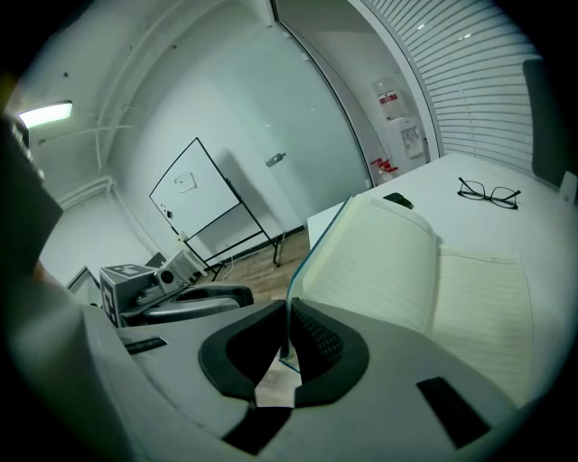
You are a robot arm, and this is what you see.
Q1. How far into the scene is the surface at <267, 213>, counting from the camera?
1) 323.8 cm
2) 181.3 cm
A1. 2) 181.3 cm

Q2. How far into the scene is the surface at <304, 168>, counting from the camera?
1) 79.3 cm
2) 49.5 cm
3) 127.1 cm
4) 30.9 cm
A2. 3) 127.1 cm

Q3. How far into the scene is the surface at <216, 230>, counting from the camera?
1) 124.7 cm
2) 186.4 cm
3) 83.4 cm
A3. 2) 186.4 cm

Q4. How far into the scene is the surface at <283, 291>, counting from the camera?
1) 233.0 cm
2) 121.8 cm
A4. 2) 121.8 cm

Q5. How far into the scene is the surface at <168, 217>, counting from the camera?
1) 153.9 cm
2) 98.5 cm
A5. 1) 153.9 cm

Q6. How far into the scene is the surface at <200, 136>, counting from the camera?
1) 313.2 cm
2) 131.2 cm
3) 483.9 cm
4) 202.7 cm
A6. 2) 131.2 cm

